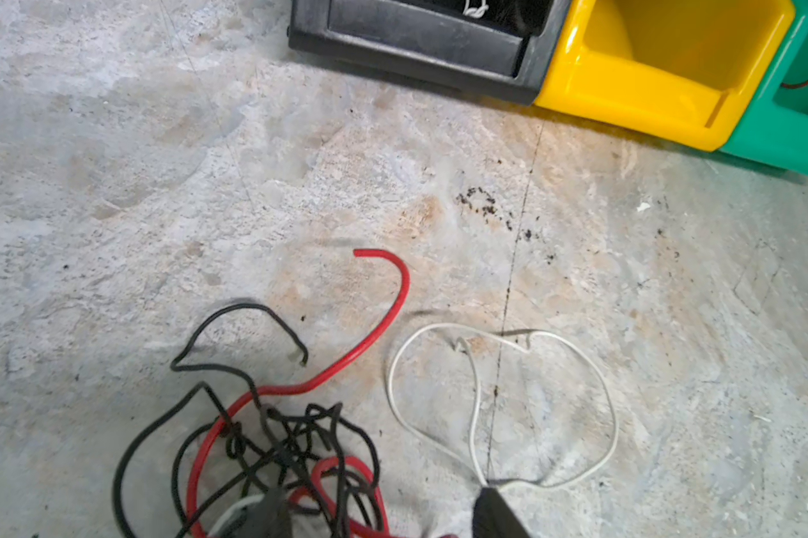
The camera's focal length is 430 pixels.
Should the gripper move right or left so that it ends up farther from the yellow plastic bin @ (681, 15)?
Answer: left
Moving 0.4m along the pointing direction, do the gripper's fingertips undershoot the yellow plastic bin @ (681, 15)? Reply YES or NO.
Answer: NO
